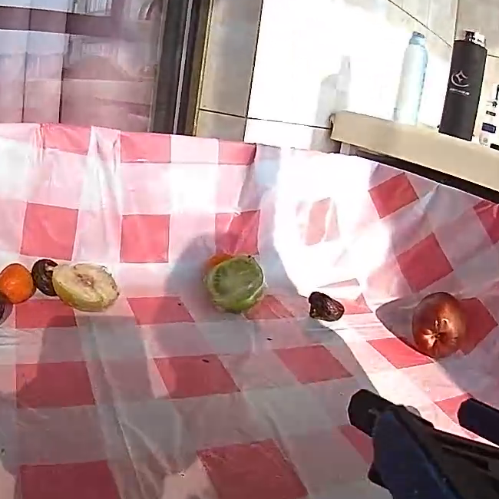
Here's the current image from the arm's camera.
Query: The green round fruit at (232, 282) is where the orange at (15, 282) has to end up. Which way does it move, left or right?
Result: right
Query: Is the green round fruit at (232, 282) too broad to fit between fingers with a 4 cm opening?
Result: yes
